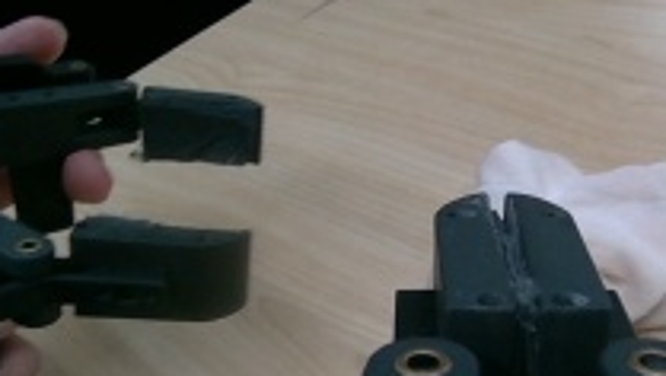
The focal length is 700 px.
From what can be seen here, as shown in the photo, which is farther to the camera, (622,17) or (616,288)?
(622,17)

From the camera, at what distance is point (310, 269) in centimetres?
29.3

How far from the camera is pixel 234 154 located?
25.5cm

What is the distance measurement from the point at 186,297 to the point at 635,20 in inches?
11.84

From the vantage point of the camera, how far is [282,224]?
32.4 cm

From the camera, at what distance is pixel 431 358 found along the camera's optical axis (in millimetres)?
72

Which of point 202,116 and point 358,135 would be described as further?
point 358,135

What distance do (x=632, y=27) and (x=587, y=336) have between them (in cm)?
33.4

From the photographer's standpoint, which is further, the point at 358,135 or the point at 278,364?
the point at 358,135

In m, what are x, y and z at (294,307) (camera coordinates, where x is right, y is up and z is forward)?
(-0.014, -0.048, 0.280)

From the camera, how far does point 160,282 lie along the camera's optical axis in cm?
17.2

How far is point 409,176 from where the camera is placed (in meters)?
0.32

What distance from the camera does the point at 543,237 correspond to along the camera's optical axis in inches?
3.51

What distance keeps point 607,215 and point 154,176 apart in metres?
0.25

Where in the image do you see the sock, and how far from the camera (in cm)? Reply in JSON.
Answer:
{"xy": [661, 231], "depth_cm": 22.5}

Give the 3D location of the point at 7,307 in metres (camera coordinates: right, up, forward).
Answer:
(-0.072, -0.027, 0.168)

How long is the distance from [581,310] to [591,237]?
0.17 metres

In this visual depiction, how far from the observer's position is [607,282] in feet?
0.73
